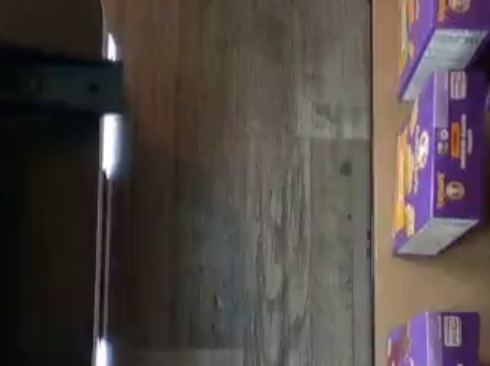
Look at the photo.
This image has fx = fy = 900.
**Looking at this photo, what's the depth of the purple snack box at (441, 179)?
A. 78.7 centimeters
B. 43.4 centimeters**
A

